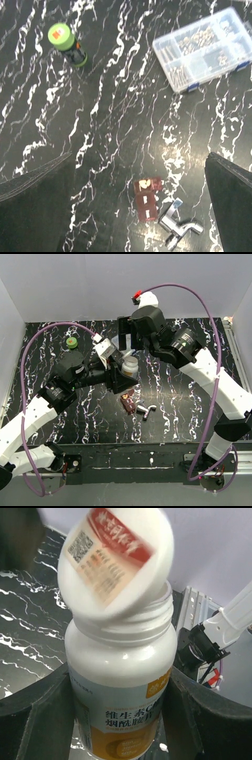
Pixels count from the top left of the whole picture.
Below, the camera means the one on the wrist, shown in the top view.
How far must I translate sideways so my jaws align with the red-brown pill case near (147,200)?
1.3 centimetres right
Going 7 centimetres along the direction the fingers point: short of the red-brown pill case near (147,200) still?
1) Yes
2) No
1
